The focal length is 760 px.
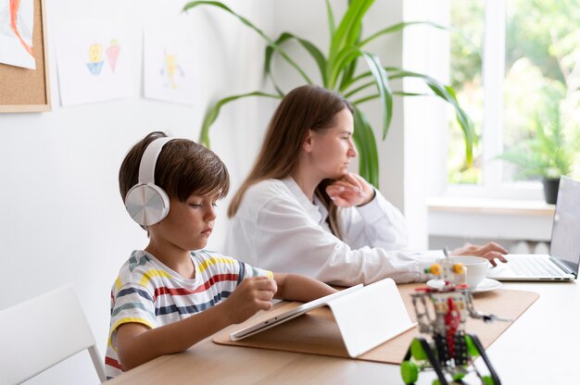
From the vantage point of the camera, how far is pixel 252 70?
9.75ft

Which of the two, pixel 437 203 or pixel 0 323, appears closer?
pixel 0 323

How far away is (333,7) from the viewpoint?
120 inches

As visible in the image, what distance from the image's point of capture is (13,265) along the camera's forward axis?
1863mm

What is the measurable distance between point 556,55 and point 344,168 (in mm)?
1695

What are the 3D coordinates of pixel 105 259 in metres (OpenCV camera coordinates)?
(-0.54, 0.19, 2.21)

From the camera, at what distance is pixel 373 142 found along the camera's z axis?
2680 millimetres

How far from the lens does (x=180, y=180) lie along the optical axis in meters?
1.39

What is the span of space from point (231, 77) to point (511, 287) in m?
1.48

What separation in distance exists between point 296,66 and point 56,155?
120cm

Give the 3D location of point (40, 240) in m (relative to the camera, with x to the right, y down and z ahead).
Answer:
(-0.64, 0.12, 1.94)

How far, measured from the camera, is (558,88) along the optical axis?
3346 mm

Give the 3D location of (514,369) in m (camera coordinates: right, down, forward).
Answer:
(0.33, 0.26, 1.13)

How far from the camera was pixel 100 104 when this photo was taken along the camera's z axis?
2158 mm

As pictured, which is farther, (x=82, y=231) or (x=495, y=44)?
(x=495, y=44)

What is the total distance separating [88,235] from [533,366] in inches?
53.5

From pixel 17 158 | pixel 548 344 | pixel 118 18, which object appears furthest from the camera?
pixel 118 18

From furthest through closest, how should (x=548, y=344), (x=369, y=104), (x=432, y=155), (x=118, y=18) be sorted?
(x=432, y=155), (x=369, y=104), (x=118, y=18), (x=548, y=344)

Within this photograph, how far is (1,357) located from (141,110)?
1.17m

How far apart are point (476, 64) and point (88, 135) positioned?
203 cm

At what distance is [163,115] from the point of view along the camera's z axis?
2.46 metres

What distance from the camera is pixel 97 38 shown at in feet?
6.97

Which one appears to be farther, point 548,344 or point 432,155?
point 432,155
